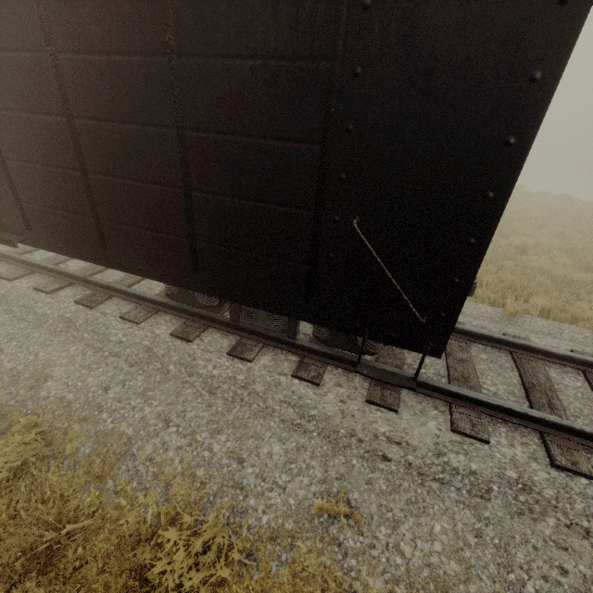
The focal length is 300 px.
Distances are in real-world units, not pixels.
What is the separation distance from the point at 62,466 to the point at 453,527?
157 inches

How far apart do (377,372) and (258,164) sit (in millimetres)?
2281

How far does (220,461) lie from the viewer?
3076 mm

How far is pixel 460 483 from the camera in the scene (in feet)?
9.95

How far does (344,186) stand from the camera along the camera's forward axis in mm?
2365

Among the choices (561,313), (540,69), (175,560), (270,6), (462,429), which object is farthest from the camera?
(561,313)

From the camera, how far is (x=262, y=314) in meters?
4.27

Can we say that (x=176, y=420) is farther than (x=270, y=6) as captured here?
Yes

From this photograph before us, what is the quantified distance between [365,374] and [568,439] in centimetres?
255

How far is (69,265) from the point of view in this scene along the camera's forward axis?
6176 millimetres

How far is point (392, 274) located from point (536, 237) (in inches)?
472

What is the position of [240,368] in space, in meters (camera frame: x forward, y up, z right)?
(4.03, -0.98, -0.76)

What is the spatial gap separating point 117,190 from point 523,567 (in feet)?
17.0

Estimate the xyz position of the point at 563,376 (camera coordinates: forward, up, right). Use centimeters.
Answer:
(437, -118, 394)

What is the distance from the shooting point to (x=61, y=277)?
557 centimetres

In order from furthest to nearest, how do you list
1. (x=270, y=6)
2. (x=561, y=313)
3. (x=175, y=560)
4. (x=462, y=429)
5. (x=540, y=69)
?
1. (x=561, y=313)
2. (x=462, y=429)
3. (x=175, y=560)
4. (x=270, y=6)
5. (x=540, y=69)

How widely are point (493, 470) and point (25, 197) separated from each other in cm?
632

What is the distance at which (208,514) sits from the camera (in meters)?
2.81

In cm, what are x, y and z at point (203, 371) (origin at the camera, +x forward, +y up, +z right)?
(400, -101, -126)

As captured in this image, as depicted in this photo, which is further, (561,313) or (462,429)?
(561,313)

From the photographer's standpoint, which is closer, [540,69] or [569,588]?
[540,69]

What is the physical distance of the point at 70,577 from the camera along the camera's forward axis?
8.43 feet

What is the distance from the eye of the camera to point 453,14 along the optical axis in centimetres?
172
